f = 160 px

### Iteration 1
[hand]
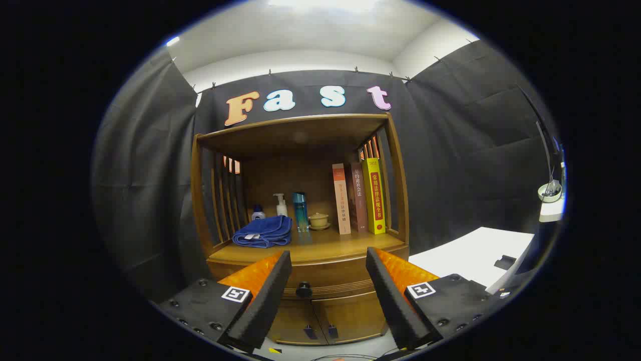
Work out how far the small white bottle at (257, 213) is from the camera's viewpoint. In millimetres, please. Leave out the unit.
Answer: 681
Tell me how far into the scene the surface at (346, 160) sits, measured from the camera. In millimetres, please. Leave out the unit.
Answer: 766
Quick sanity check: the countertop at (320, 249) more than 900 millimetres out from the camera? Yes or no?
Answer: no

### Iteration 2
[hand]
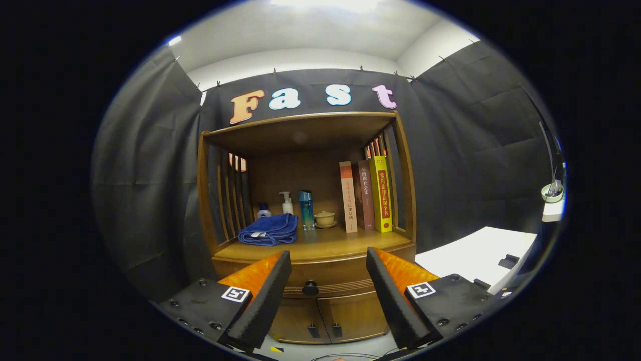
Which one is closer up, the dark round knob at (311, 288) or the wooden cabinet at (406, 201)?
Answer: dark round knob

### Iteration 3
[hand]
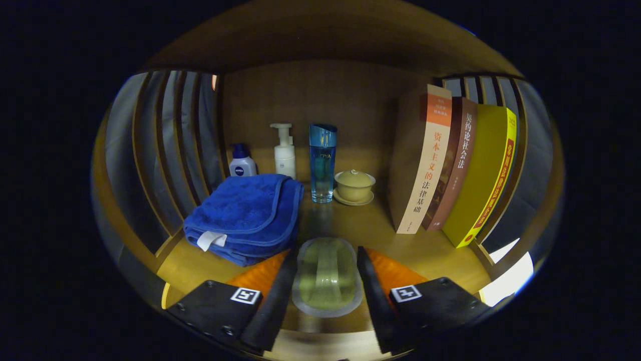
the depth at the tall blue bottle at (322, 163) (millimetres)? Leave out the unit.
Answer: 328
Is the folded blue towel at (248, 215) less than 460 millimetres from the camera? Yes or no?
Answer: yes
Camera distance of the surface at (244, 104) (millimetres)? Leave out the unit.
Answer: 315
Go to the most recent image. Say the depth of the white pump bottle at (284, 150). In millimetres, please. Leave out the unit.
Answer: 341
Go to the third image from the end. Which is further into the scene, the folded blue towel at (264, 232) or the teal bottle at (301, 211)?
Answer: teal bottle
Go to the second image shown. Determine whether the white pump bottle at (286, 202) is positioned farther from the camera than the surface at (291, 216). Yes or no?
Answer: yes
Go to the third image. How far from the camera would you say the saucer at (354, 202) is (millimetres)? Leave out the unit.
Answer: 345
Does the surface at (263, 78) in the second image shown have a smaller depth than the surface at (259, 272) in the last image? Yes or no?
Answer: no
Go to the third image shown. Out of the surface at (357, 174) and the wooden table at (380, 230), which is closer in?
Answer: wooden table at (380, 230)
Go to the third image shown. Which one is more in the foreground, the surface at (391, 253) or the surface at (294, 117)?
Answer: surface at (391, 253)
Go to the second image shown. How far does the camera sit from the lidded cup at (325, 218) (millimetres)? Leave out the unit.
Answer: 653
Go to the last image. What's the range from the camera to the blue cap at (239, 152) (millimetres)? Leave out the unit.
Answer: 340
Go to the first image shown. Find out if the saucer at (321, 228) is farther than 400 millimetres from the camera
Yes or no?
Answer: yes
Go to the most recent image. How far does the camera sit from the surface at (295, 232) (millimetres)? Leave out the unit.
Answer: 241
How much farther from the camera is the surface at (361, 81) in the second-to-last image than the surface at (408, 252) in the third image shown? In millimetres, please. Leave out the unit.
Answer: 875
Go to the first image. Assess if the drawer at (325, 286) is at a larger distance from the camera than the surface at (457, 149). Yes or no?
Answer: no
